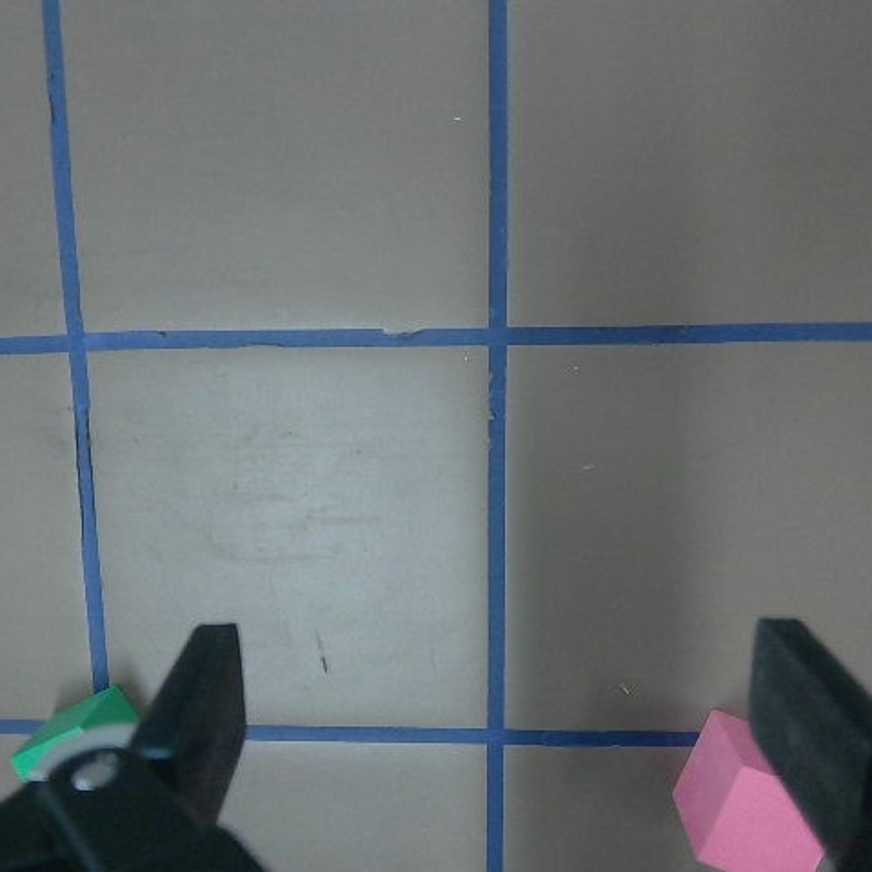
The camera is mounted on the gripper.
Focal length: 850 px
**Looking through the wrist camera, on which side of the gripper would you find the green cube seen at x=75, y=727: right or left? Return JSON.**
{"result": "left"}

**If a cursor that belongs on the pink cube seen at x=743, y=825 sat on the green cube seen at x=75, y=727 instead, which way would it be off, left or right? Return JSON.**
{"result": "left"}

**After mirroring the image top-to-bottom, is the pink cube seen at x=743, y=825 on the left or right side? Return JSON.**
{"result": "right"}

